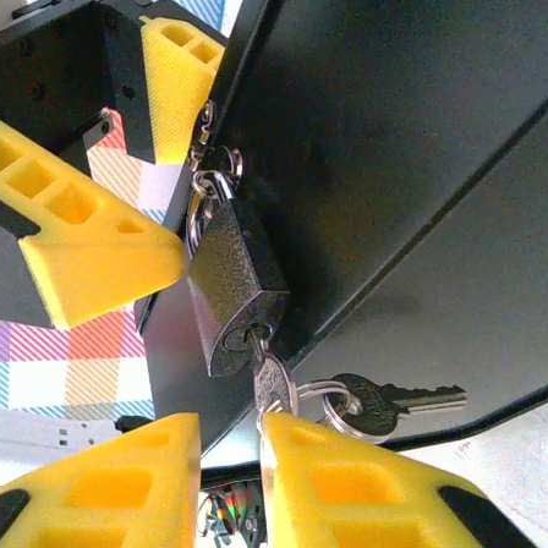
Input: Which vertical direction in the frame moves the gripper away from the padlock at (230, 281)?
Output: down
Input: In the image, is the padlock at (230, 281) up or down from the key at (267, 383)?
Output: up
